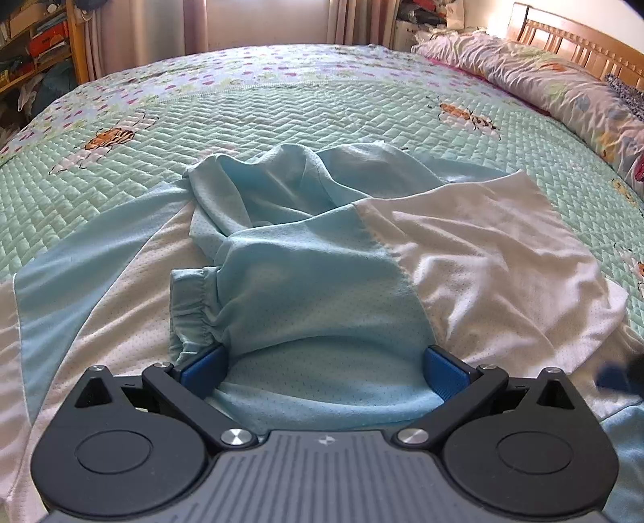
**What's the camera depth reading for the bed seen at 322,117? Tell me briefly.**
It's about 13.5in away.

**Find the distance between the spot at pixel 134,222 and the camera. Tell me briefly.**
Estimated at 7.5in.

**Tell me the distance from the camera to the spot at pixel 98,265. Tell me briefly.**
Around 6.4in.

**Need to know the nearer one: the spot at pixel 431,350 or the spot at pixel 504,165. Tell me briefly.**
The spot at pixel 431,350 is nearer.

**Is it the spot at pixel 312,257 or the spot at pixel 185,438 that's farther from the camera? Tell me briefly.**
the spot at pixel 312,257

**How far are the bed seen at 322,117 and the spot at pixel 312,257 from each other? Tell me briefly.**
Estimated: 10.8in.

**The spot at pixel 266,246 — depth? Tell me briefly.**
Maybe 5.8in.

